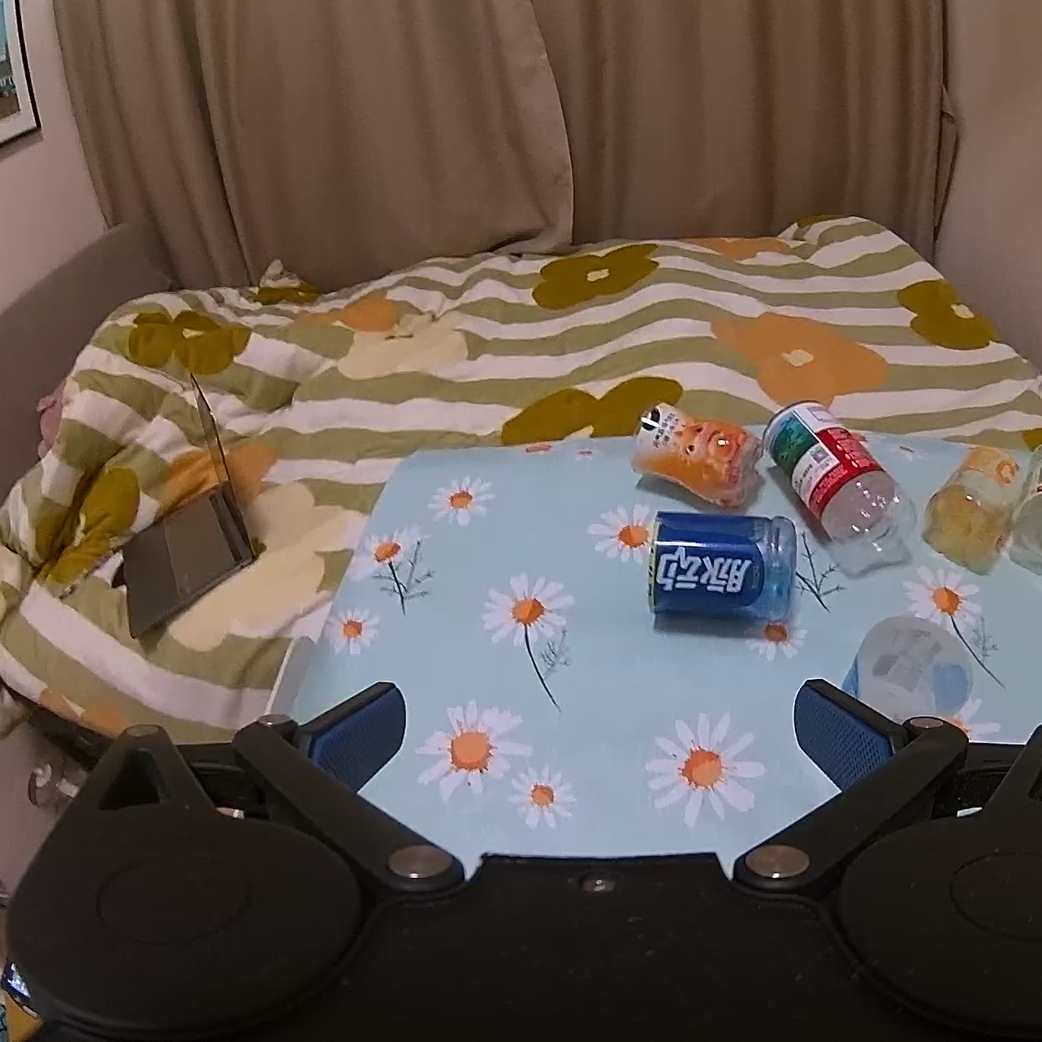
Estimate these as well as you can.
In image terms, which way, left or right, should the gripper shift to go from the half-open laptop over to the yellow cup seen at (970, 508)?
=> right
To guard the blue-label cup seen at (722, 573) against a sideways collision with the half-open laptop, on which side of the blue-label cup seen at (722, 573) should a bumper go, left or right?
=> left
Which side edge of the frame is the yellow cup seen at (970, 508) closest to: right or left?
=> right
Seen through the back of a slide of this image, which side holds the blue-label cup seen at (722, 573), left or right?
=> left
